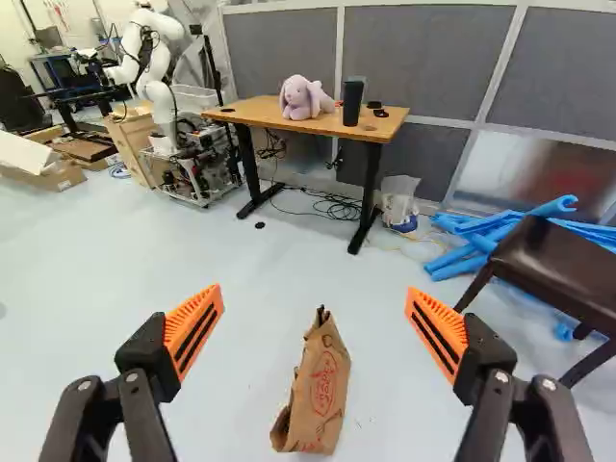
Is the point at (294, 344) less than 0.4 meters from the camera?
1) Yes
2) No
2
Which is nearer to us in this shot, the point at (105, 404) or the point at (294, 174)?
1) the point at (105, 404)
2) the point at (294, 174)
1
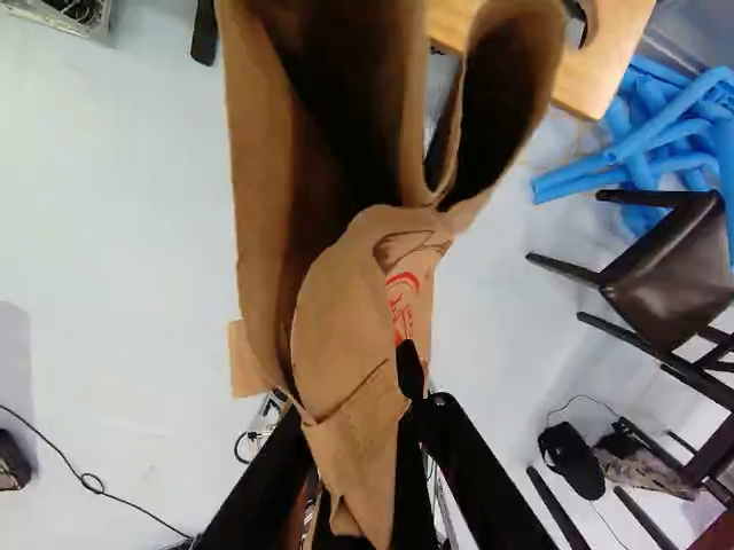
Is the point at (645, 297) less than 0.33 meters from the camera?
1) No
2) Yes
1
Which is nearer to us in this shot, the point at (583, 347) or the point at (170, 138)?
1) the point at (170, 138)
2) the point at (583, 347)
1
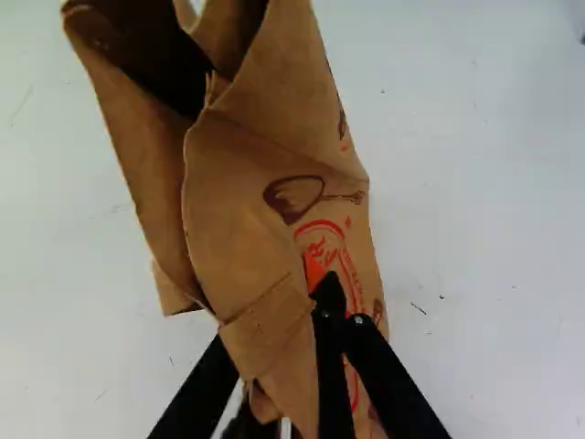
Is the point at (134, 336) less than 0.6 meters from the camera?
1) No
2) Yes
2
